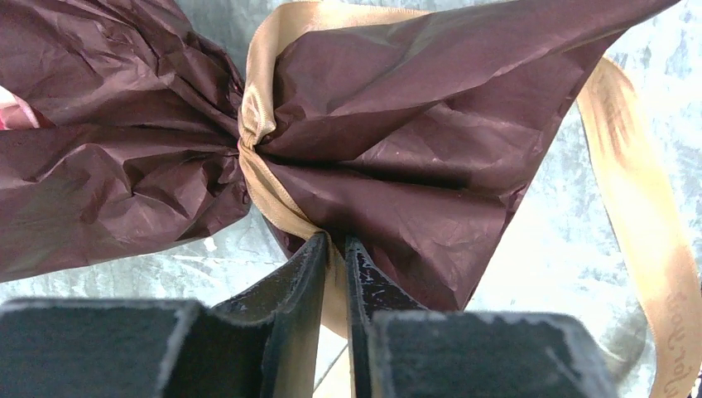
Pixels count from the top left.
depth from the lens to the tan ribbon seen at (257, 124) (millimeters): 134
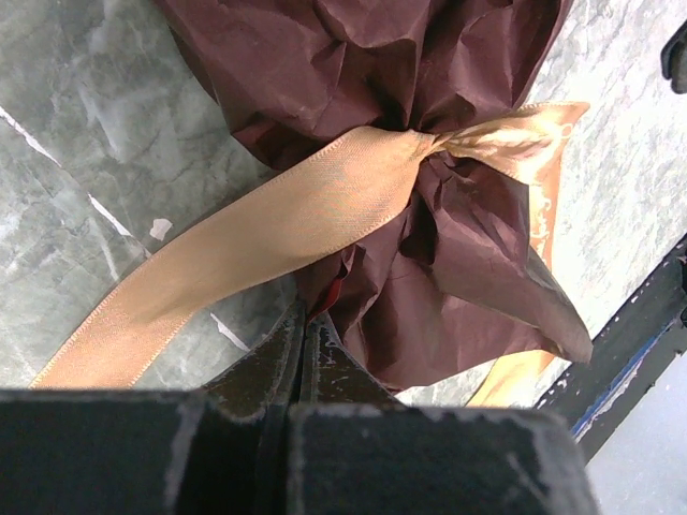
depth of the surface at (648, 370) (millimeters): 387
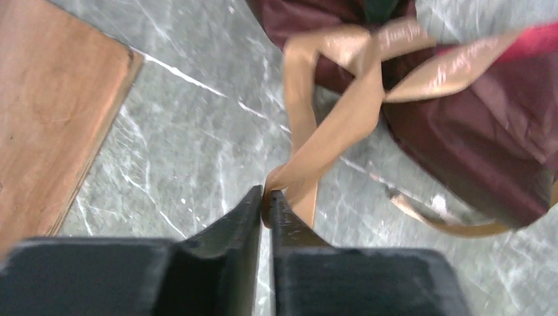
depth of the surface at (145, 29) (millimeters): 254
